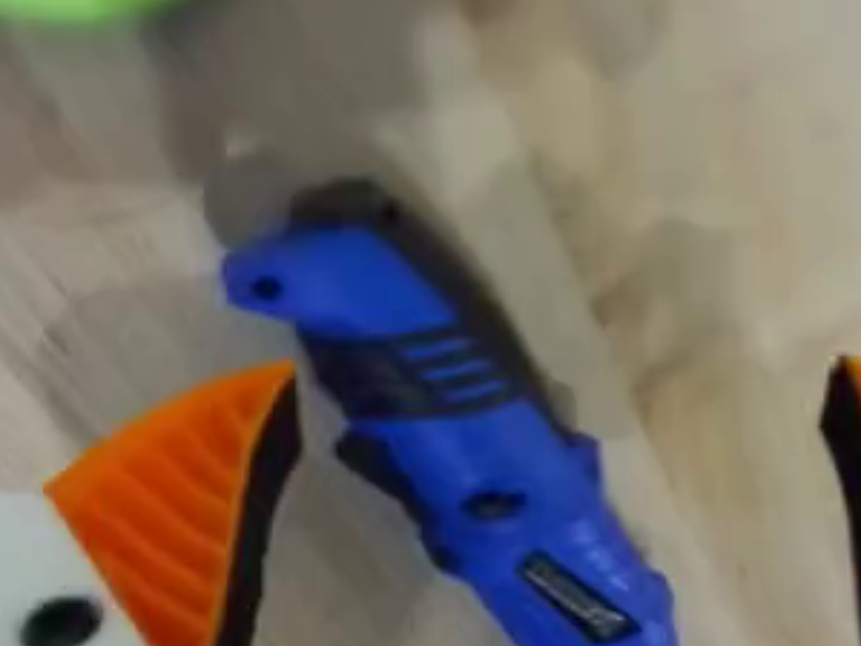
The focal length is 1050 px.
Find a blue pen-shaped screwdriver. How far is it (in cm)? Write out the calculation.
Pixel: (454, 483)
Edges: (408, 513), (554, 407)
Size in pixels = √((554 - 408)² + (513 - 407)²) = 180 px
True size ≈ 4.8 cm
Depth = focal length × true size / size in pixels = 1050 × 4.8 / 180 = 28.0 cm
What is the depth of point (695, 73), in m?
0.288
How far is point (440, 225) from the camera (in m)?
0.280
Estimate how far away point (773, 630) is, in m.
0.401
